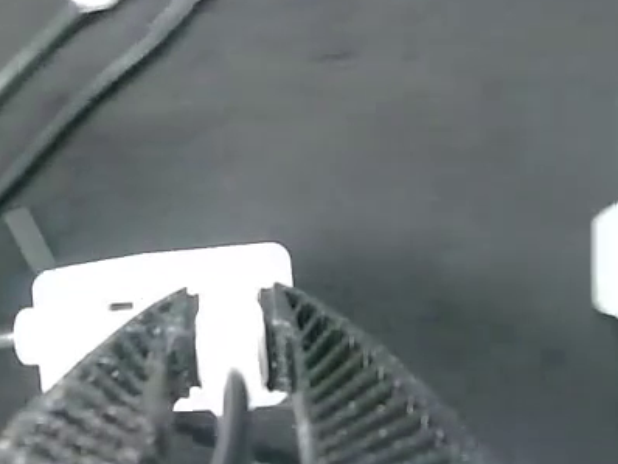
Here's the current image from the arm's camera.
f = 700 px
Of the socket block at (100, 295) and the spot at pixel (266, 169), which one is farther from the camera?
spot at pixel (266, 169)
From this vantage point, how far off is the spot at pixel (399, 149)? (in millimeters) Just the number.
204
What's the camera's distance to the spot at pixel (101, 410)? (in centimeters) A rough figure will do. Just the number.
10
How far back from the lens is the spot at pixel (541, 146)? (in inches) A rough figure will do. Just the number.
8
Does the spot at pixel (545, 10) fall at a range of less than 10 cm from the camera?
no
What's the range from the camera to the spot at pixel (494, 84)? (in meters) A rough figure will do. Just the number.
0.21
